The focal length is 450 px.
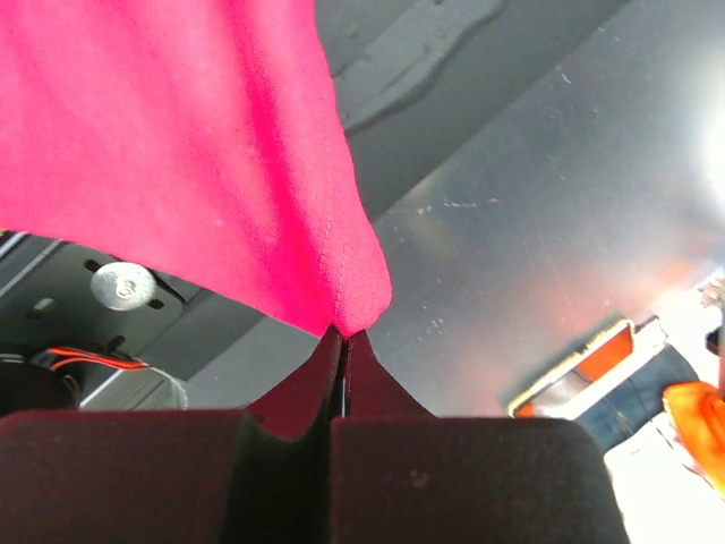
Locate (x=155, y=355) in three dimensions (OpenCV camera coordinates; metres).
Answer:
(-0.128, 0.048, 0.270)

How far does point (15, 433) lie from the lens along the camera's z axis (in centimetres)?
3.2

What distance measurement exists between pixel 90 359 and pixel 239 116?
17.2 centimetres

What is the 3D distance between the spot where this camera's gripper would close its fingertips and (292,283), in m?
0.038

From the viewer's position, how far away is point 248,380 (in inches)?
12.33

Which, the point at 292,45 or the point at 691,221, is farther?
the point at 691,221

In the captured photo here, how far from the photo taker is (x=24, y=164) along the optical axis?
0.182 m

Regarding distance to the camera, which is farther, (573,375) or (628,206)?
(573,375)

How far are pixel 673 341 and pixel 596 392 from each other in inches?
5.76

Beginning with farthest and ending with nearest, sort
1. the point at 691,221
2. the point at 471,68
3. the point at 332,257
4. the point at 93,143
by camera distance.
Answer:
the point at 691,221
the point at 471,68
the point at 93,143
the point at 332,257

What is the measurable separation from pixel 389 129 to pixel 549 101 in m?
0.115

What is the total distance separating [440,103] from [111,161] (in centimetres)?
17.1

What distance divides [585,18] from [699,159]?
208 mm

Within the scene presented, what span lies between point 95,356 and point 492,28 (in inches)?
11.27

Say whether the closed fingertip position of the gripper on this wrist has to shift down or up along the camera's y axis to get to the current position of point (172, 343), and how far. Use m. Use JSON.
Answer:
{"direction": "down", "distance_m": 0.022}

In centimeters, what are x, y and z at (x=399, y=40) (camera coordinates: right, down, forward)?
(1.7, -12.0, 22.3)

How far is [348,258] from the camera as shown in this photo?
0.148 meters

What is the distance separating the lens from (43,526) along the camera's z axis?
2.9cm

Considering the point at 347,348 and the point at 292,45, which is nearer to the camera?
the point at 347,348

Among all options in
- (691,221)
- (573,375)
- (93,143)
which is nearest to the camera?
(93,143)

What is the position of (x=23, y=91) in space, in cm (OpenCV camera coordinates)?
(-13.3, -7.2, 17.1)

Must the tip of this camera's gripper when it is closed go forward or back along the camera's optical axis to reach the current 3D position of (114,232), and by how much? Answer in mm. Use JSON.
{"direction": "forward", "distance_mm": 56}

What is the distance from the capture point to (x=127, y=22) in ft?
0.543

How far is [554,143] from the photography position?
0.303 metres

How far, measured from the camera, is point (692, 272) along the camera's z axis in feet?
1.617

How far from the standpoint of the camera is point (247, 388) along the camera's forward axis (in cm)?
31.7

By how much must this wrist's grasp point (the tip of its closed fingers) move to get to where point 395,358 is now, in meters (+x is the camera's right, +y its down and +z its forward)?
(0.031, 0.048, 0.215)
